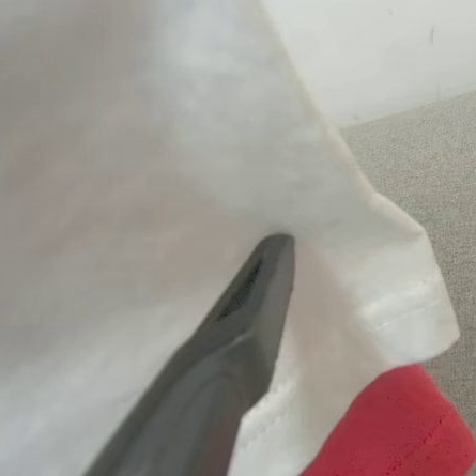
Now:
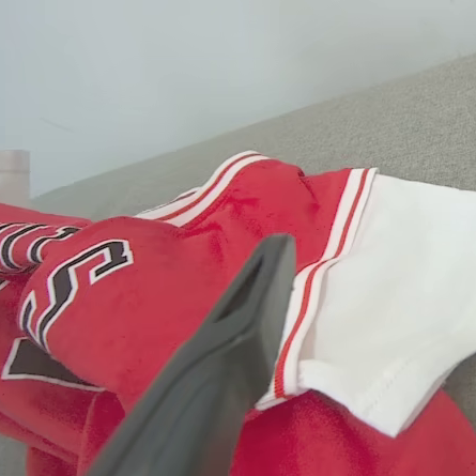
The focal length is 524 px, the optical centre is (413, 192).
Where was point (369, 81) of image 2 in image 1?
[351, 118]
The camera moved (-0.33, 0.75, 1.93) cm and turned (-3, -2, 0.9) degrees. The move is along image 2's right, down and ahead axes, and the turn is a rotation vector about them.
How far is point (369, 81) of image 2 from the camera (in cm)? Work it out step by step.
Same point in image 1: (351, 118)
Lens distortion: small
Corrected for the turn = (351, 118) rotated by (3, 2, -0.9) degrees = (368, 91)
Shift in y = 91 − 81 = 10 px
Pixels from centre = 91 − 192 = -101 px
Depth = (focal length × move down − pixels from centre × move ahead) ÷ shift = (524 × 0.75 − (-101) × 1.93) ÷ 10 = (393 − (-194.93)) ÷ 10 = 587.93 ÷ 10 = 58.8 cm
